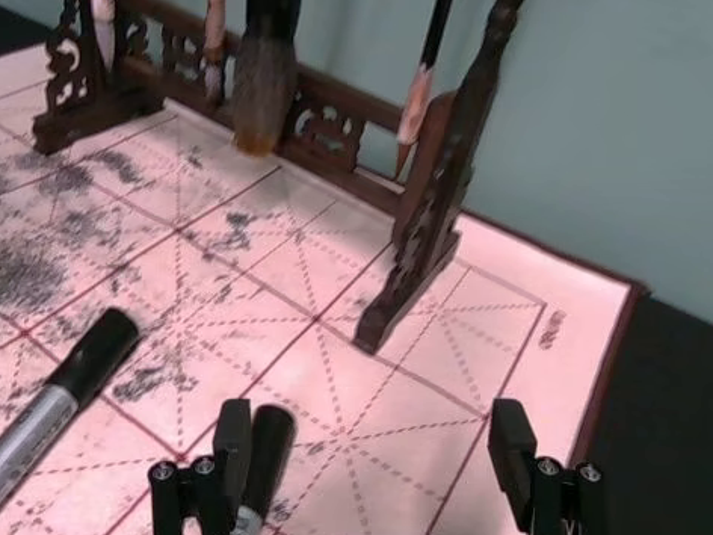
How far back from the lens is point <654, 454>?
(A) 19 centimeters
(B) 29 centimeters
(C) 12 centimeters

B

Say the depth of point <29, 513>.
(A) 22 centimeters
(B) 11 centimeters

A

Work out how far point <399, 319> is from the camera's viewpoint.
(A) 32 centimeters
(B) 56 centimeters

A

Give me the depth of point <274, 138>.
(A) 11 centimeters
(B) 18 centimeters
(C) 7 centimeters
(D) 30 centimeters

D

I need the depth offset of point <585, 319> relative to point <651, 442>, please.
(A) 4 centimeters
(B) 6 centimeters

B

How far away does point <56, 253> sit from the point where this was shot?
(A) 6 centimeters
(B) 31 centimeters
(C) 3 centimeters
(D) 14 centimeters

B

